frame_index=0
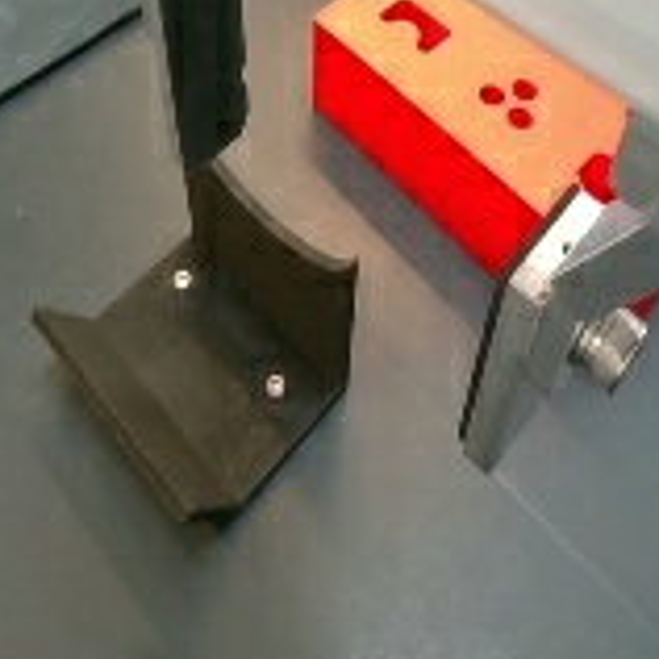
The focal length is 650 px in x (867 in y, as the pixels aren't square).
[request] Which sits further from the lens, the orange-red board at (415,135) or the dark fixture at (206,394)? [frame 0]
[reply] The orange-red board
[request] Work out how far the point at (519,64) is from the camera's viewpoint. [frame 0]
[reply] About 39.9 cm
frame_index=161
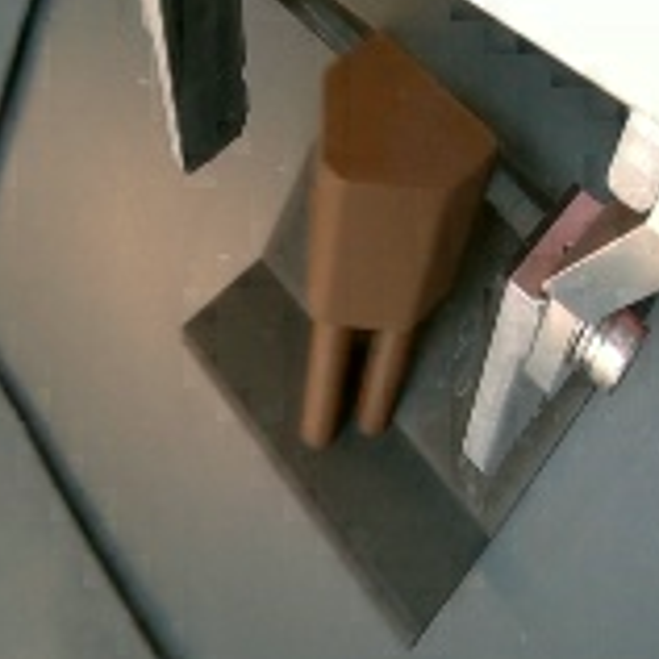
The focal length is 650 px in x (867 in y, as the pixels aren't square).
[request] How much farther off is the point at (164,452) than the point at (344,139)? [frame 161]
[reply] About 15.2 cm
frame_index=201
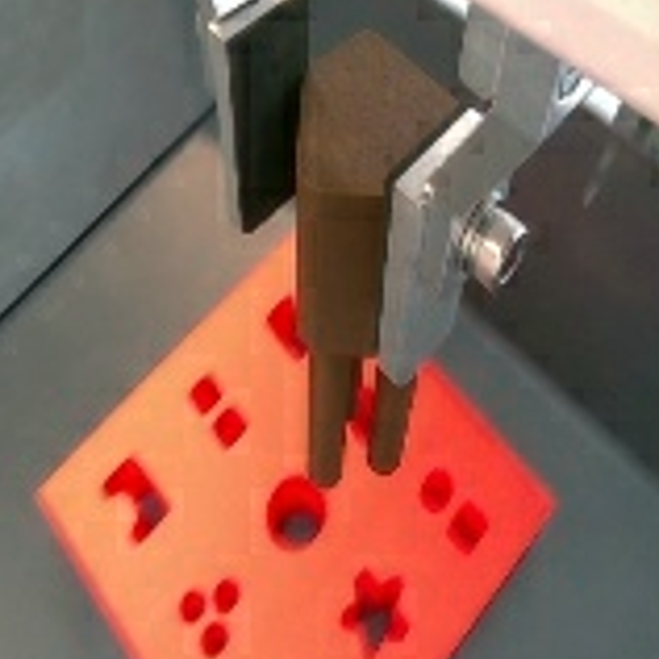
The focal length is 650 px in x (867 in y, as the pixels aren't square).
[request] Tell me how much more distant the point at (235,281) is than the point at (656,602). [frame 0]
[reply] About 6.9 cm
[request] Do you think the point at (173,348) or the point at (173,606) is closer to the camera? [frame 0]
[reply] The point at (173,606)
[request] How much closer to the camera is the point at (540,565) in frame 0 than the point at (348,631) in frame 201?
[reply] 6.5 cm
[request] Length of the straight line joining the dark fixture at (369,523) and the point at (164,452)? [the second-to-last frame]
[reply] About 12.4 cm
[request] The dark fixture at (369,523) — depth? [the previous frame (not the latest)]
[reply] About 21.8 cm
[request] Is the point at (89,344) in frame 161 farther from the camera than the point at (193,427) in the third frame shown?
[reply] No
